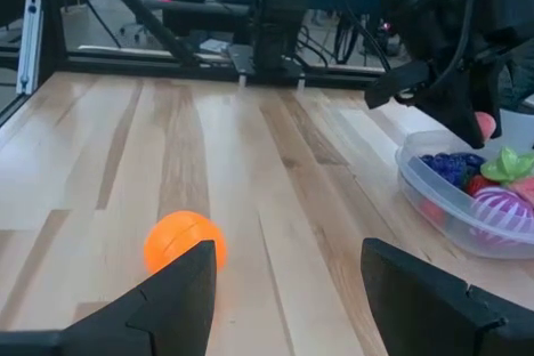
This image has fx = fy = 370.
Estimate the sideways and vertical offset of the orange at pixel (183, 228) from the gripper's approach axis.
Left 56 millimetres, then down 47 millimetres
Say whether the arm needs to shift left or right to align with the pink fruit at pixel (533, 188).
Right
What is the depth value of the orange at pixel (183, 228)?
230 millimetres
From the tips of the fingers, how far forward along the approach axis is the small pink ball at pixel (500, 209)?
180 millimetres
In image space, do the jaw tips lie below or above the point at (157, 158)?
Below
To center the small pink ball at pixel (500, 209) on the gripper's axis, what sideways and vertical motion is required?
Right 189 millimetres, then down 64 millimetres
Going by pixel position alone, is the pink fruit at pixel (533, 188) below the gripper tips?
No
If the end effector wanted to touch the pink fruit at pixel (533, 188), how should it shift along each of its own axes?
Right 227 millimetres, then down 53 millimetres, then forward 199 millimetres
